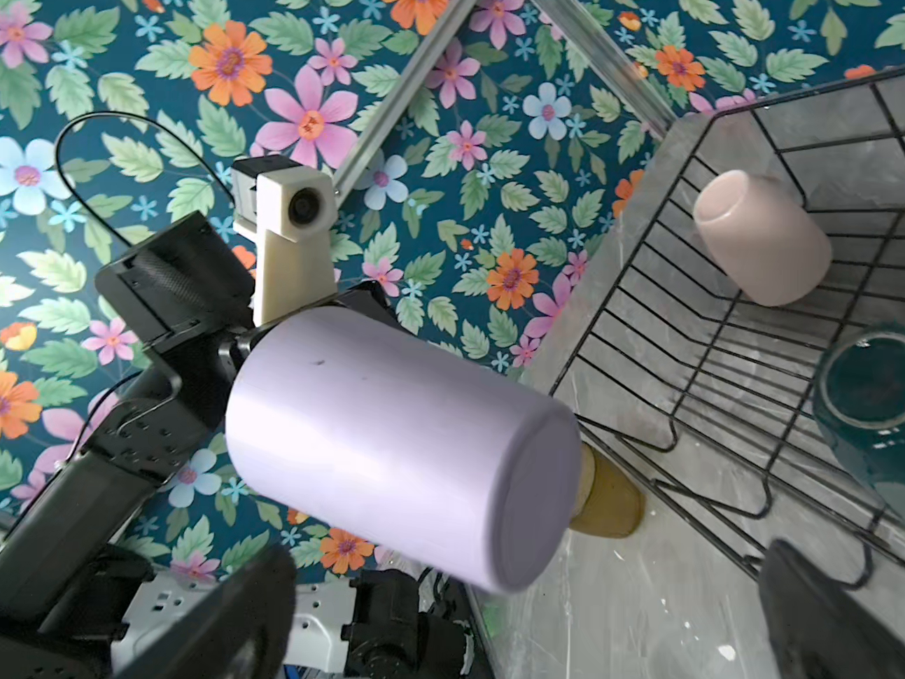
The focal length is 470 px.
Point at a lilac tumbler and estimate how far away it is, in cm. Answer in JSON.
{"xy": [376, 433], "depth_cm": 16.6}
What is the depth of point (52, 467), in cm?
66.9
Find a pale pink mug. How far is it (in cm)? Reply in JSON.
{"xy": [768, 243], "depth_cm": 38.8}
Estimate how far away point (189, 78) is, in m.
0.628
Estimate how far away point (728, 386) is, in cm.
45.3
